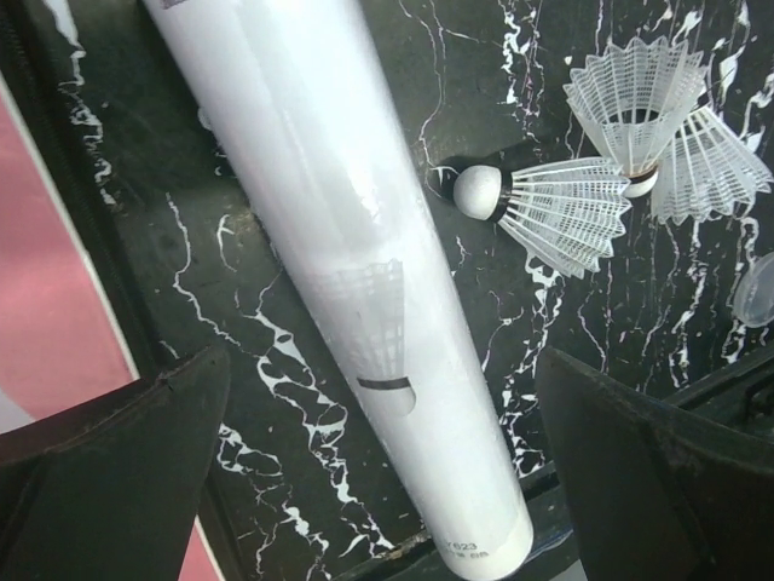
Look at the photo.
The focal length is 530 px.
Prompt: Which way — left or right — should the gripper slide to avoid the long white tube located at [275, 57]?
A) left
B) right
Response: B)

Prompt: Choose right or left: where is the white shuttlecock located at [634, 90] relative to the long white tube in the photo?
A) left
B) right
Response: B)

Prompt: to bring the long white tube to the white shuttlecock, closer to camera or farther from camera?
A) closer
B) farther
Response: B)

